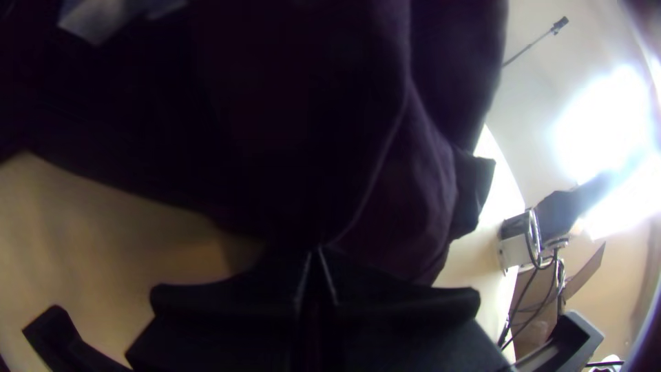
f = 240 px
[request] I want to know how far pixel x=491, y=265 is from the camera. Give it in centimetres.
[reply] I'd say 24.9 cm.
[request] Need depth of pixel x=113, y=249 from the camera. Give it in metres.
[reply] Roughly 0.088 m from the viewpoint.
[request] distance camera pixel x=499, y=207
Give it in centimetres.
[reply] Its depth is about 32.3 cm.
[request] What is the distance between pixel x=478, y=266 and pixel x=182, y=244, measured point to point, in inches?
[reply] Somewhere around 11.9 in.
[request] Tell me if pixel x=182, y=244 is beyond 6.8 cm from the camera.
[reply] Yes.
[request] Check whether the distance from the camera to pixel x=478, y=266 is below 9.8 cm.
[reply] No.
